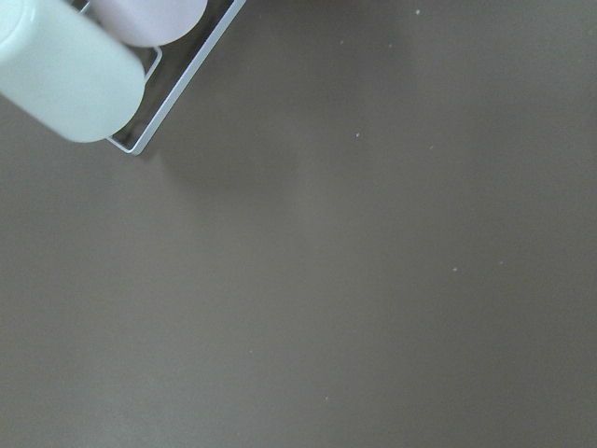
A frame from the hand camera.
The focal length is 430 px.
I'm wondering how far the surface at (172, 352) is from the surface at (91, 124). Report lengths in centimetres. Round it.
20

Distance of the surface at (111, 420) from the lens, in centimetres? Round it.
38

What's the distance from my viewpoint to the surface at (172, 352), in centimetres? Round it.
37

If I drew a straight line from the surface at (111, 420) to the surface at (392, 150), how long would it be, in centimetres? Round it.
34

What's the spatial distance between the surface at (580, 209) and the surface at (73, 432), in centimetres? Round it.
47

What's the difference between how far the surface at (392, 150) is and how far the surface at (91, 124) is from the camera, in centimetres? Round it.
8

